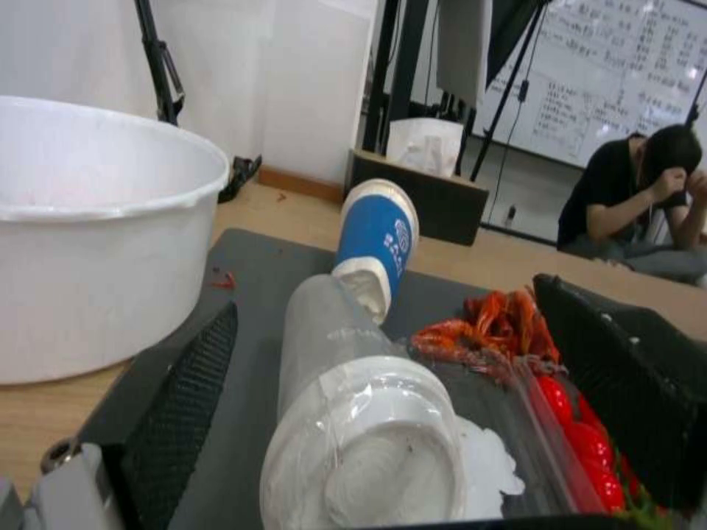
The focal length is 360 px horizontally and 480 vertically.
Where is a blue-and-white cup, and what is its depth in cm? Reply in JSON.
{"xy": [379, 216], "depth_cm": 37.7}
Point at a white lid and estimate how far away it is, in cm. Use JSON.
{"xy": [364, 447], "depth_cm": 13.8}
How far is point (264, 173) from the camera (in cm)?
63.7
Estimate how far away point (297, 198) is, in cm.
62.9
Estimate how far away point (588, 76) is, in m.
2.396
